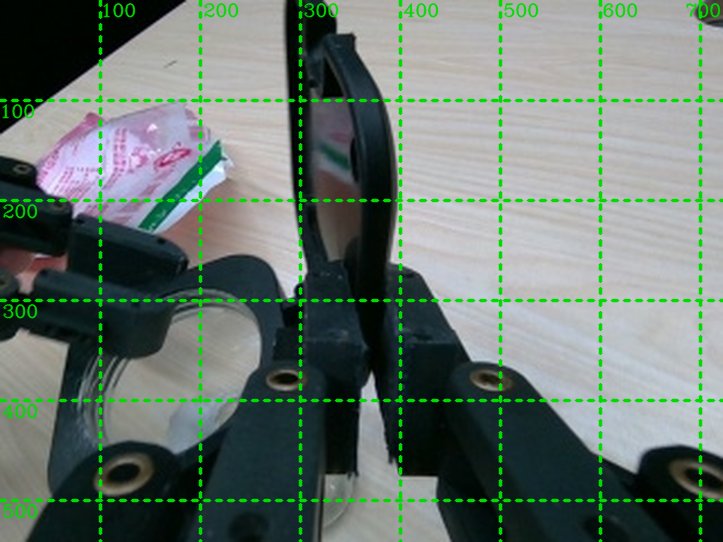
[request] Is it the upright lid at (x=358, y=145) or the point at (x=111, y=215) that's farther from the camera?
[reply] point at (x=111, y=215)
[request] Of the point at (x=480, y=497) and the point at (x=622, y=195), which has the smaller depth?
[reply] point at (x=480, y=497)
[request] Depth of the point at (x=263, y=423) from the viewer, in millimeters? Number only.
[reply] 60
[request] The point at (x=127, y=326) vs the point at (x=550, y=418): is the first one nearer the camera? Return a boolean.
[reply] false
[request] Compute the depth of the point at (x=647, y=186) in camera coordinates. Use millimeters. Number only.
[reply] 262
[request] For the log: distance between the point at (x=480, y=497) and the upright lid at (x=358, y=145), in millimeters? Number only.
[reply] 55
